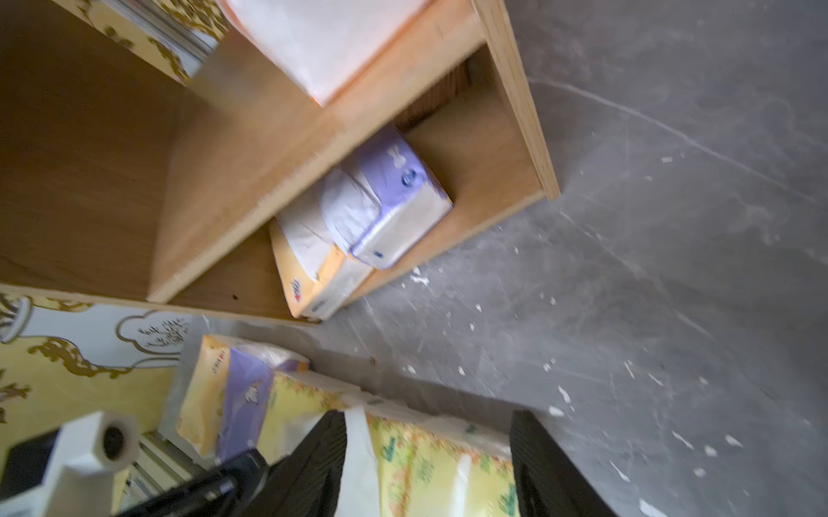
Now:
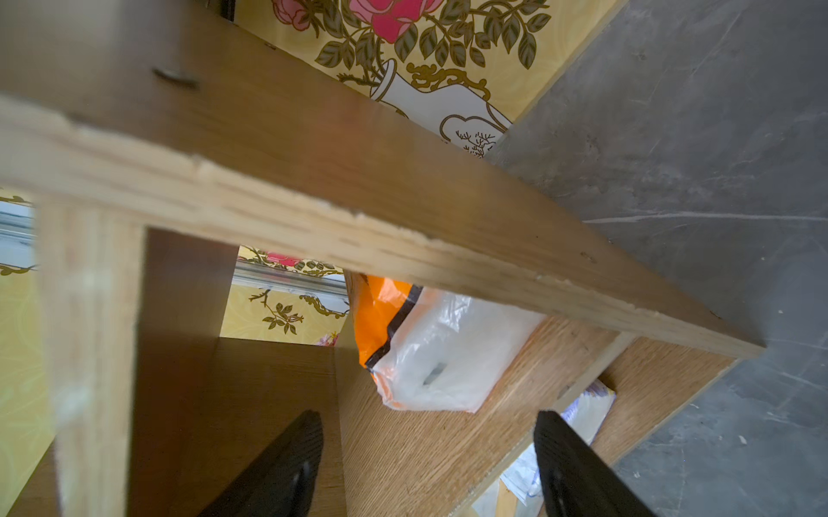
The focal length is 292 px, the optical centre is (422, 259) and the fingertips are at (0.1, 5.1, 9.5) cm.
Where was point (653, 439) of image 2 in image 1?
[463, 247]
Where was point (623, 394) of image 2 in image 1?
[458, 207]
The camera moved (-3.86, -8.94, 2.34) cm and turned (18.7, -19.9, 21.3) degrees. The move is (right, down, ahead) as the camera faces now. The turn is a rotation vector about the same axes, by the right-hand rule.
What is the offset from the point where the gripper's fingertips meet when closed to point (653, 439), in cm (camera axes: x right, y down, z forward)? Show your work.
Match in image 1: (463, 247)
Lens distortion: small, but non-square pixels can throw off triangulation
Estimated depth ≈ 23.2 cm
Right of the camera ≈ 18.4 cm
Down from the camera ≈ 13.4 cm
From the fingertips = (right, down, depth) − fingertips = (18.4, 13.4, 23.2) − (0.1, 5.1, 9.5) = (18.3, 8.3, 13.7) cm
Between the fingers? no
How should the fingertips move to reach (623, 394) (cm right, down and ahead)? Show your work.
Match in image 1: (458, 207)
Lens distortion: small, but non-square pixels can throw off triangulation
Estimated depth ≈ 24.0 cm
Right of the camera ≈ 16.5 cm
Down from the camera ≈ 10.4 cm
From the fingertips = (right, down, depth) − fingertips = (16.5, 10.4, 24.0) − (0.1, 5.1, 9.5) = (16.4, 5.3, 14.5) cm
Between the fingers? no
